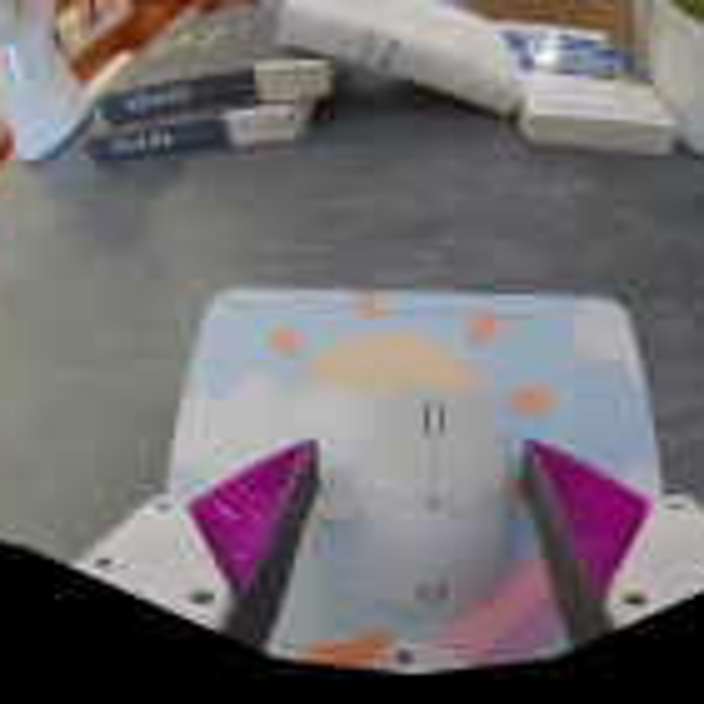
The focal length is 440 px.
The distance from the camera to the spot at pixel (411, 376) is 22.5 cm.
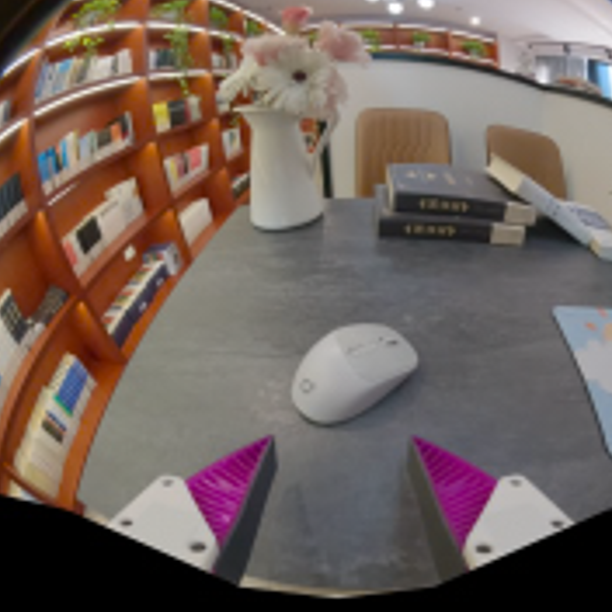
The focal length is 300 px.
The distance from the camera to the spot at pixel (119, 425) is 23.8 cm.
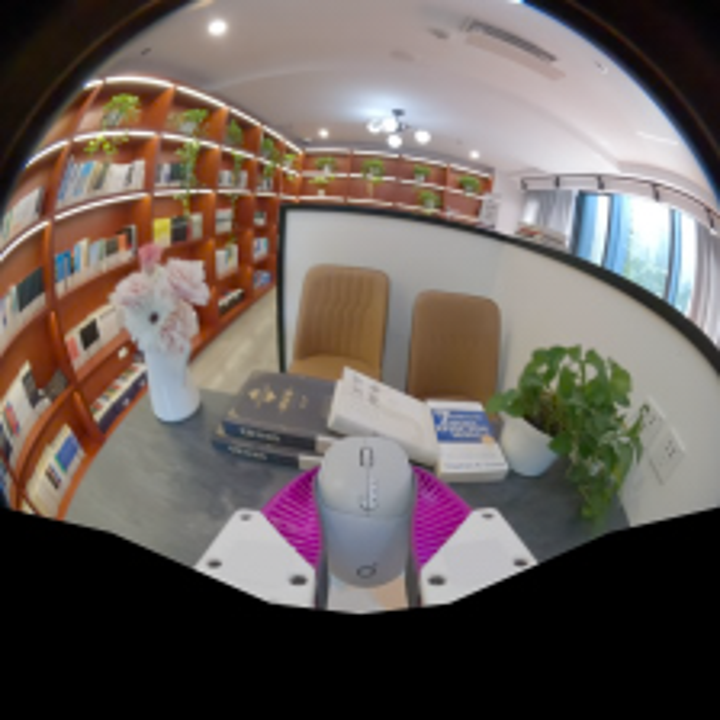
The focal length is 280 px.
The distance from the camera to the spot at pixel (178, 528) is 30.5 cm.
